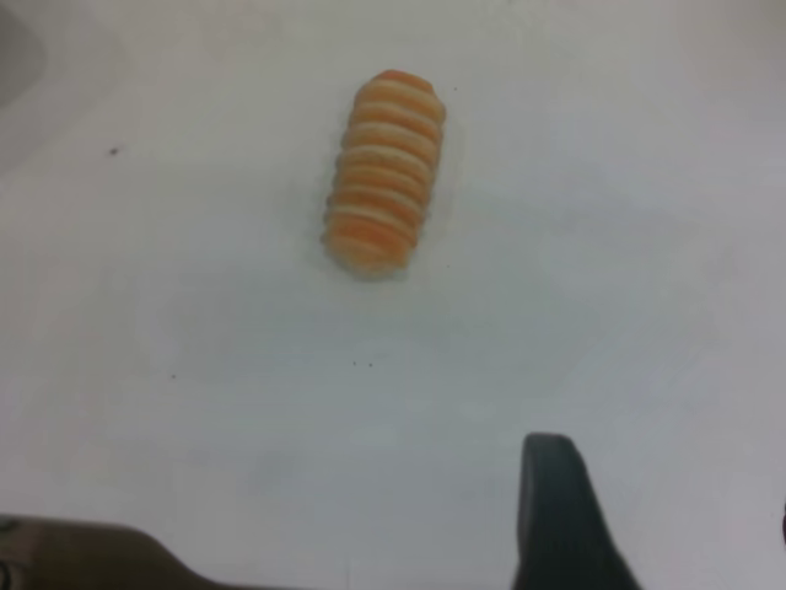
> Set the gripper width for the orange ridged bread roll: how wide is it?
Approx. 61 millimetres
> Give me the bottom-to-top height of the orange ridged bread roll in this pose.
Approx. 43 millimetres
